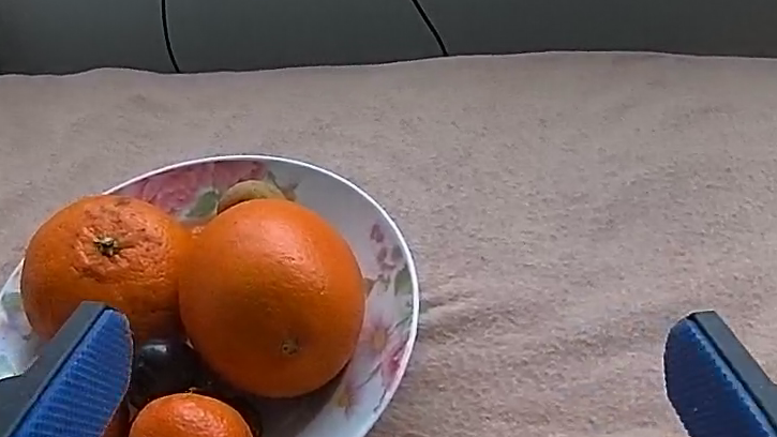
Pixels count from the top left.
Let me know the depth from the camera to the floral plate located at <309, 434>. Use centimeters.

~19.7 centimeters

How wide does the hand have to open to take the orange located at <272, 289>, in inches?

~2.5 inches

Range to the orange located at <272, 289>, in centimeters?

~19.2 centimeters

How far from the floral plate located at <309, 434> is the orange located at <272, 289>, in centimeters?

~5.2 centimeters

